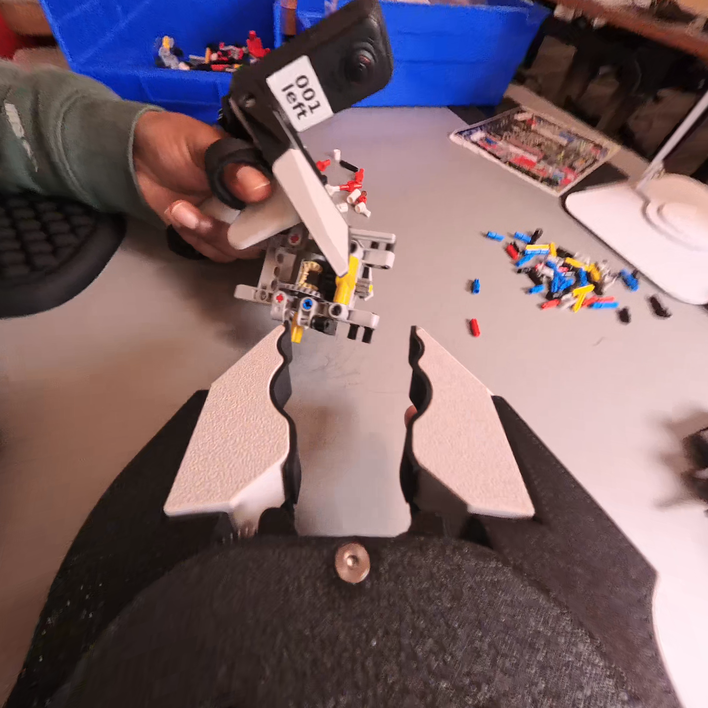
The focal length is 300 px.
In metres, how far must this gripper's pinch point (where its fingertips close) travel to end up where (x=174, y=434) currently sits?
0.095

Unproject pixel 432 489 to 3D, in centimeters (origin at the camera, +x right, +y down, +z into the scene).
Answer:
(1.8, 3.2, 6.9)

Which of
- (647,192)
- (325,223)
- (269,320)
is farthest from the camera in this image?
(647,192)

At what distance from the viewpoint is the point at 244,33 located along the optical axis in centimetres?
46.9

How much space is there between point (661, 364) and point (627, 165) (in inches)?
13.52

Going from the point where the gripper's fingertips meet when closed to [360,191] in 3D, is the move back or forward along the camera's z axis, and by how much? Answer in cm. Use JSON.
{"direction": "forward", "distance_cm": 14.9}

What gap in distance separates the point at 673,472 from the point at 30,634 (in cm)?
33.9

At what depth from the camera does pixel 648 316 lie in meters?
0.252

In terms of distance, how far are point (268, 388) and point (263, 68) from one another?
22.5 cm

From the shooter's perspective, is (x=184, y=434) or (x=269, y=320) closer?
(x=184, y=434)

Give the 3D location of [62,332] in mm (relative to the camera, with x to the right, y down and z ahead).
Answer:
(-195, -14, 199)

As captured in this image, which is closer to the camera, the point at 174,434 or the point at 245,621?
the point at 245,621

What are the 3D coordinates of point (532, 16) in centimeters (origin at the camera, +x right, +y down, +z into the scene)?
(22.6, -42.7, 37.7)

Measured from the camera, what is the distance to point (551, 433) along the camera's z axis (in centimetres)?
18.9

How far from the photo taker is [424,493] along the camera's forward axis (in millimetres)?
72

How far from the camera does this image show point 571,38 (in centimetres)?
139.0

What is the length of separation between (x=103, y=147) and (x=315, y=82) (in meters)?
0.149

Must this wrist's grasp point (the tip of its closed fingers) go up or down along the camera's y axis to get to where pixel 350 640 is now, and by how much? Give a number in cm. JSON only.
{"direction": "down", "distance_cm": 5.4}

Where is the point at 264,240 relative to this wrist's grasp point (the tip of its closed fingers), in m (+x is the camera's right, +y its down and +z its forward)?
(-0.051, -0.050, 0.016)

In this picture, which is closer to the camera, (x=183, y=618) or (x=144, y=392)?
(x=183, y=618)

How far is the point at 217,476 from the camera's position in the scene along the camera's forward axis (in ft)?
0.219

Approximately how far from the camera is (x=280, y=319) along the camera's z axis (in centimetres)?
15.5

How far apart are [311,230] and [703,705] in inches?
10.67

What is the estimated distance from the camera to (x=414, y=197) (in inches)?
12.51

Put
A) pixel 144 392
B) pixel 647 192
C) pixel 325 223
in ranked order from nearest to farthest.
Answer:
pixel 325 223, pixel 144 392, pixel 647 192

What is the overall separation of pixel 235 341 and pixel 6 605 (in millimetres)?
156

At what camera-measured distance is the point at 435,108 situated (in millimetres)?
443
